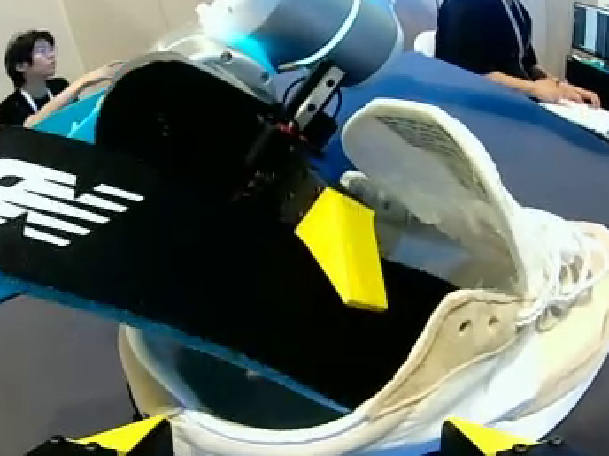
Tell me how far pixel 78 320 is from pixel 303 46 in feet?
1.007

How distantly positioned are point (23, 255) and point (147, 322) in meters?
0.034

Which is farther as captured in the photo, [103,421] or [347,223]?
[103,421]

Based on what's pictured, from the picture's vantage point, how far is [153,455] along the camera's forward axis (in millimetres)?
84

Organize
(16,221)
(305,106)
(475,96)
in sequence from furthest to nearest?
(475,96) > (305,106) > (16,221)

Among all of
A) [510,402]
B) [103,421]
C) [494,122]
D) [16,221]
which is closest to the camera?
[16,221]

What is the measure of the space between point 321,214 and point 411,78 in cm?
69.4

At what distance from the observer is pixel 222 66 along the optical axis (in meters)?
0.238

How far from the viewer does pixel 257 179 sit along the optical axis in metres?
0.167

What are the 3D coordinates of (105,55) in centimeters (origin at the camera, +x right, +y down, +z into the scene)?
(-132.4, -121.4, 208.6)

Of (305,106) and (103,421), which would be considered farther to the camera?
(103,421)

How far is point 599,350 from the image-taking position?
13.9cm

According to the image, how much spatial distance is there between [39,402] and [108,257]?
0.264 m

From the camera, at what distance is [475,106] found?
1.761 ft

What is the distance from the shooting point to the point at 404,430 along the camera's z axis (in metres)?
0.112

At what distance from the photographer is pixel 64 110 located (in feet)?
1.910

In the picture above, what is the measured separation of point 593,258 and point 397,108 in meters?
0.133

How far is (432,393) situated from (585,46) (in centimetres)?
282.5

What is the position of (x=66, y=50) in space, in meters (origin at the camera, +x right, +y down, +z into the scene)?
(-1.624, -1.301, 2.002)

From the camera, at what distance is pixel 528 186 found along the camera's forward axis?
1.111 ft

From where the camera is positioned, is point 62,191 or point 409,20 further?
point 409,20

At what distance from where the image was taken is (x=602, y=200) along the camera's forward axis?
30.1 centimetres

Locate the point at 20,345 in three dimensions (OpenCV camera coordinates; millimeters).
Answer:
(-291, 107, 287)
